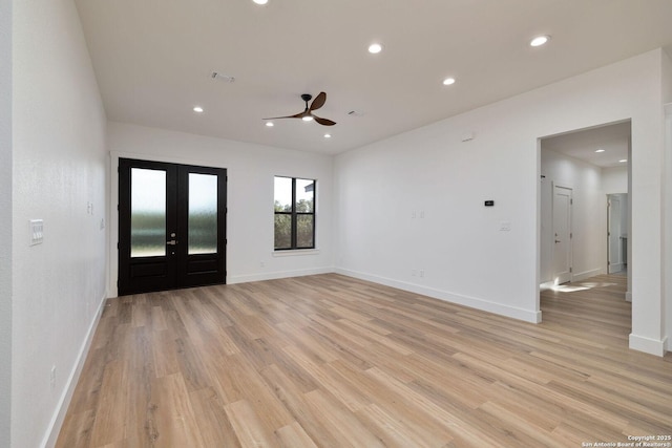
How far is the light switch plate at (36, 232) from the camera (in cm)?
147.6
